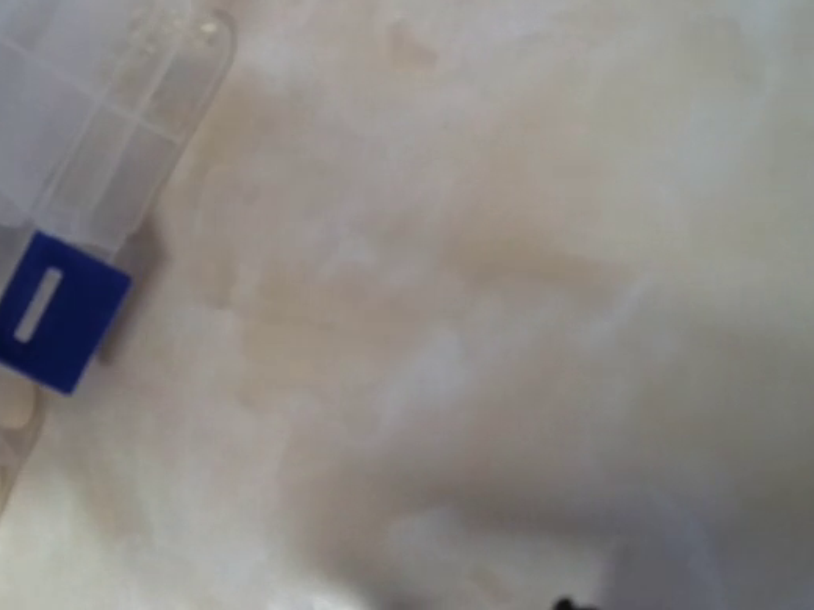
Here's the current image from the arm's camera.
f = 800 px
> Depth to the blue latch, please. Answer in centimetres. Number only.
13.8
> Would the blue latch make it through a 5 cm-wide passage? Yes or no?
yes
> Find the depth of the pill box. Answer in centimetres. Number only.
17.8
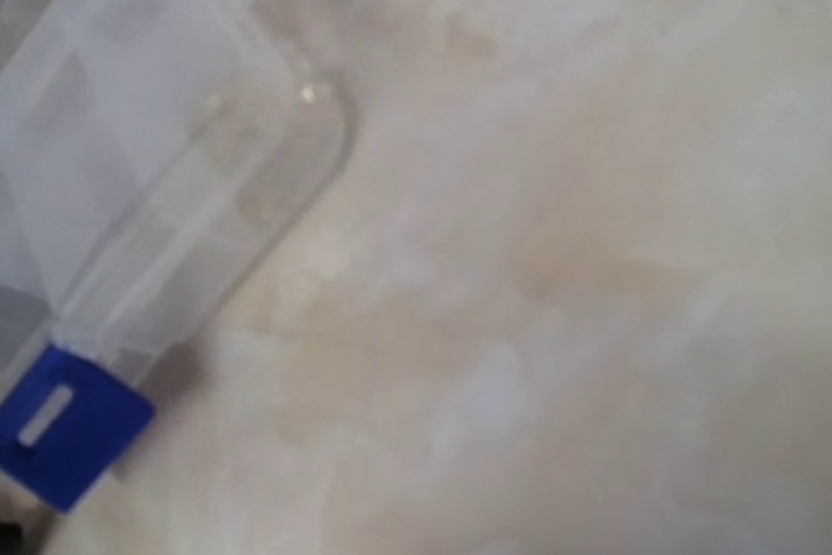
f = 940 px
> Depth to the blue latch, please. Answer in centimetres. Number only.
14.1
